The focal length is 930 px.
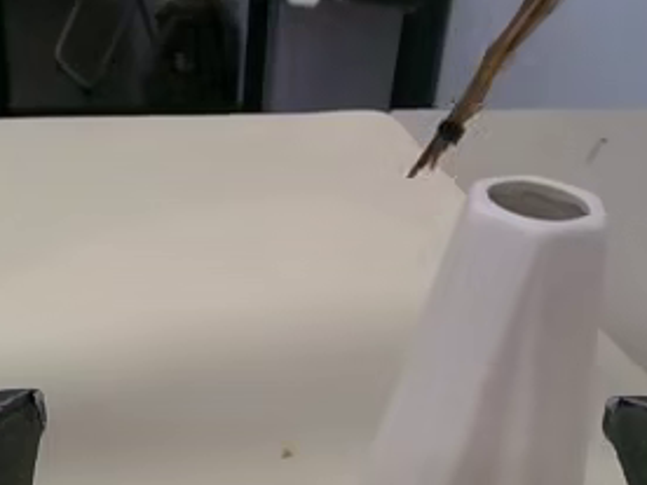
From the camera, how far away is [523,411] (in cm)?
27.8

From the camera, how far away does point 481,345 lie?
275 millimetres

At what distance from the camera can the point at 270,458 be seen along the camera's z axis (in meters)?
0.385

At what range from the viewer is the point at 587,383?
28.9 centimetres

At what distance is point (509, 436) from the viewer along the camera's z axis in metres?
0.281

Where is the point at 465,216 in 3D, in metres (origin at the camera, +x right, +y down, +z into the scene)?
(0.042, -0.007, 0.281)

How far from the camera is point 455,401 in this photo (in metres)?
0.284

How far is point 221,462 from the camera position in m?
0.377

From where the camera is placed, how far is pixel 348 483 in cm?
37.6

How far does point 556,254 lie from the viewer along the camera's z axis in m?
0.265
